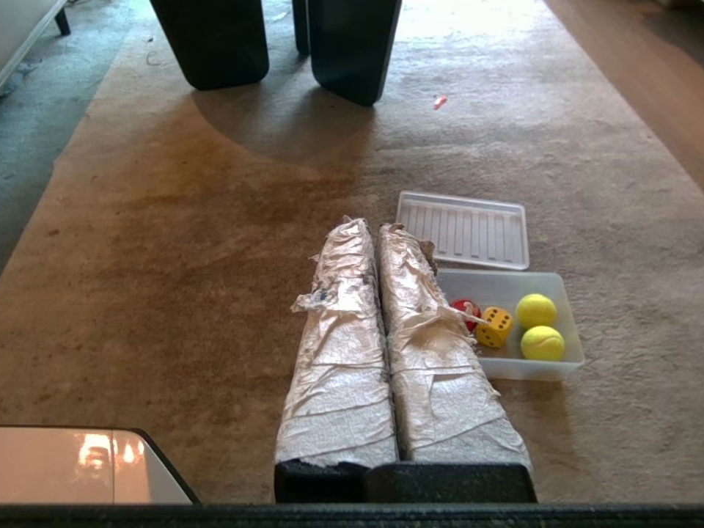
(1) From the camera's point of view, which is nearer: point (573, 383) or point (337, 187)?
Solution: I'd say point (573, 383).
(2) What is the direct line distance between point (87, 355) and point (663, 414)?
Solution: approx 37.7 in
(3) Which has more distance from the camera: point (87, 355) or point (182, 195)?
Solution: Point (182, 195) is further.
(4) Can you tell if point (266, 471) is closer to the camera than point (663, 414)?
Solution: yes
